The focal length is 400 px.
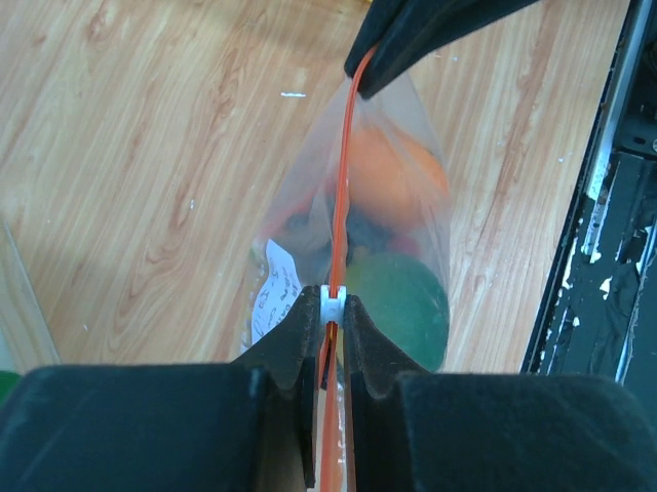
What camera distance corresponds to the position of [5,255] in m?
0.404

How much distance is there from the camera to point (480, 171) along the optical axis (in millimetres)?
385

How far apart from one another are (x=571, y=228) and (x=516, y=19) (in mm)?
222

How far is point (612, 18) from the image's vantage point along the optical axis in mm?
396

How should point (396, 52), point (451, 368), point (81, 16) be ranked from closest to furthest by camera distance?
point (396, 52)
point (451, 368)
point (81, 16)

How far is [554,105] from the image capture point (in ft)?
1.273

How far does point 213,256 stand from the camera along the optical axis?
0.400m

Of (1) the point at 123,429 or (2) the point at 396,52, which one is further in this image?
(2) the point at 396,52

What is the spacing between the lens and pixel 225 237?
1.317 ft

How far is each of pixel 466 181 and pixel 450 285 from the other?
101mm

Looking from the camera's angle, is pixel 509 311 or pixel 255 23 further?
pixel 255 23

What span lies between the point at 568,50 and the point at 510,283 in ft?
0.796

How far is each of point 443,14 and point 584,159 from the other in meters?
0.326

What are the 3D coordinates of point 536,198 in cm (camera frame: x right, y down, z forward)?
(19.0, -4.8, 37.5)

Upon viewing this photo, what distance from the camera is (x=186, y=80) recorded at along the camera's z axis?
1.430 feet

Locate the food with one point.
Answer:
(404, 308)

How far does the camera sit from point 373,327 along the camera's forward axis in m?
0.106

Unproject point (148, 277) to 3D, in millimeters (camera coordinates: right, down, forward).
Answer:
(-188, 28, 403)
